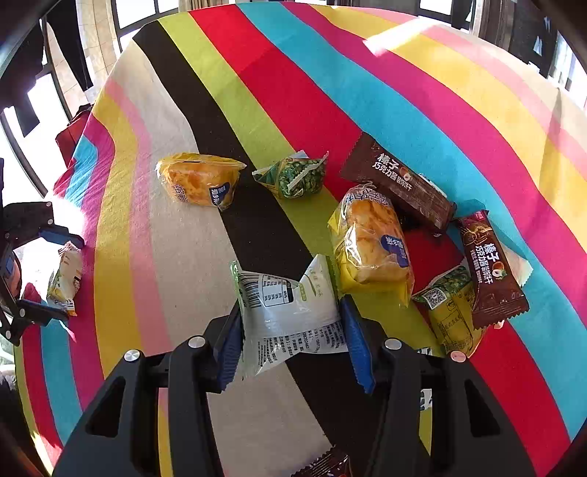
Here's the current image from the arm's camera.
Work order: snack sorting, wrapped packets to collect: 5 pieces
Query: Which sits in front relative to the camera, the white-and-green snack packet near (290, 312) or point (480, 204)?
Result: The white-and-green snack packet near (290, 312)
Query: From this vantage point, how far off is point (389, 295)? No need to be exact.
Result: Roughly 13 centimeters
Query: What is the depth value of point (325, 130)? No need to be exact.
Result: Roughly 20 centimeters
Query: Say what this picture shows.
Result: A black gripper is at a shiny wrapped packet on a colourful striped cloth, with other small packets scattered around it.
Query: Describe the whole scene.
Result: Several small wrapped packets in yellow, green, brown and silvery white lie on a surface covered with brightly striped cloth. A black two-fingered gripper reaches in from the bottom with its fingers on either side of one packet. Part of another black mechanical gripper is visible at the left edge, near a further packet.
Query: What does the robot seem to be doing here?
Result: It seems to be picking up a wrapped snack from a striped surface.
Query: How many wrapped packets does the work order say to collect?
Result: The work order says to collect 5 pieces.
Query: Can you tell how far point (357, 136) is from the camera? No need to be exact.
Result: Roughly 19 centimeters
